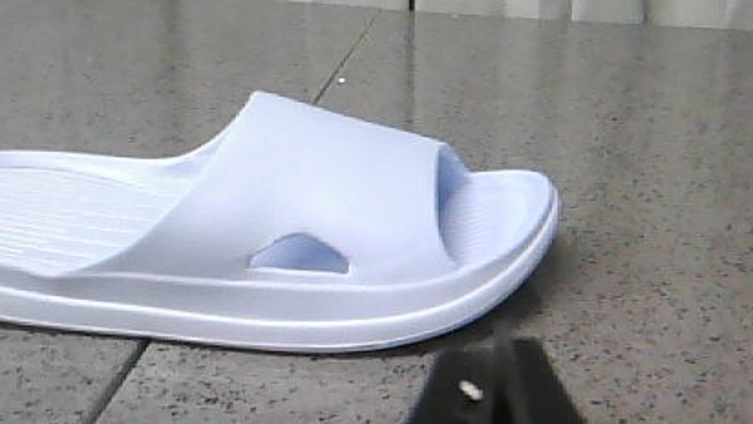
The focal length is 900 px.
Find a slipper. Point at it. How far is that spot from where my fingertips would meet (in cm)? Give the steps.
Where the fingertips would meet: at (496, 415), depth ~ 11.7 cm
Slipper: at (315, 231), depth ~ 28.7 cm
Ahead = object depth - fingertip depth = 28.7 - 11.7 = 17.0 cm
Right of the fingertips ~ -5.3 cm
Down from the fingertips ~ -1.2 cm
Straight-line distance = sqrt(ahead**2 + right**2 + down**2) = sqrt(17.0**2 + (-5.3)**2 + (-1.2)**2) = 17.8 cm
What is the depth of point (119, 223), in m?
0.31
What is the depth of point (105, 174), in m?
0.35
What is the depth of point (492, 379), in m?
0.10
